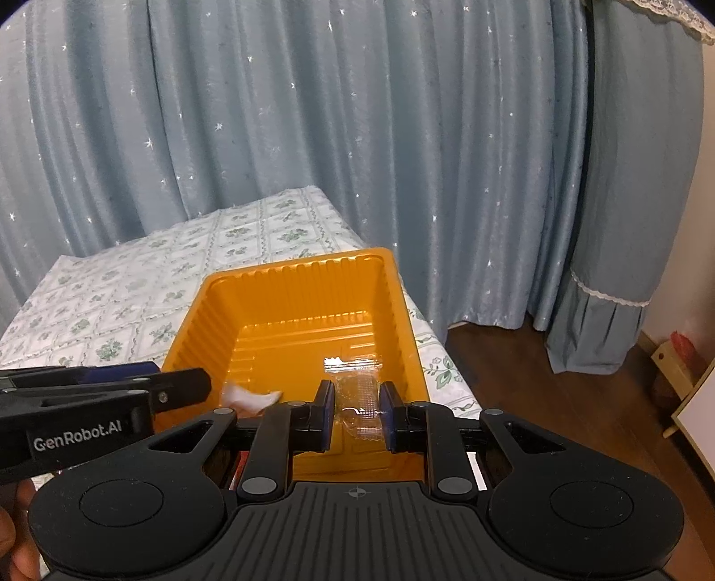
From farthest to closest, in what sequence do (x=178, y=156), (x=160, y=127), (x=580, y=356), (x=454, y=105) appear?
(x=580, y=356)
(x=454, y=105)
(x=178, y=156)
(x=160, y=127)

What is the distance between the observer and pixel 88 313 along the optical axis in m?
0.453

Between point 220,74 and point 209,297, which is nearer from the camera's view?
point 209,297

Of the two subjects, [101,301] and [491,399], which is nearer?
[101,301]

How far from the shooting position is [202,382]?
0.152 meters

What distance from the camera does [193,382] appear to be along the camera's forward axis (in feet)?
0.480

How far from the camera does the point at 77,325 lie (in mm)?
433

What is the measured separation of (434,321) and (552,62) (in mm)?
994

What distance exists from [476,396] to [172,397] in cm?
117.7

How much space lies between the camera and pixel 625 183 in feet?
2.203

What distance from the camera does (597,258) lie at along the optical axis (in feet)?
2.849

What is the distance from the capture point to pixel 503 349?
1.303 meters

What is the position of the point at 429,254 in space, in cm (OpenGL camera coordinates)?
(21.7, 16.5, -97.9)

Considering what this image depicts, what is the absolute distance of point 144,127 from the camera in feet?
1.861

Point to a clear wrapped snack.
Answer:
(362, 402)

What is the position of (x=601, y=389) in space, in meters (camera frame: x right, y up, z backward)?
(0.990, -0.323, -1.058)

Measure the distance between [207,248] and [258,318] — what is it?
0.280 meters

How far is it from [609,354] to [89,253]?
181.4 centimetres

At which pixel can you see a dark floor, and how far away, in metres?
(559, 393), 1.087 metres
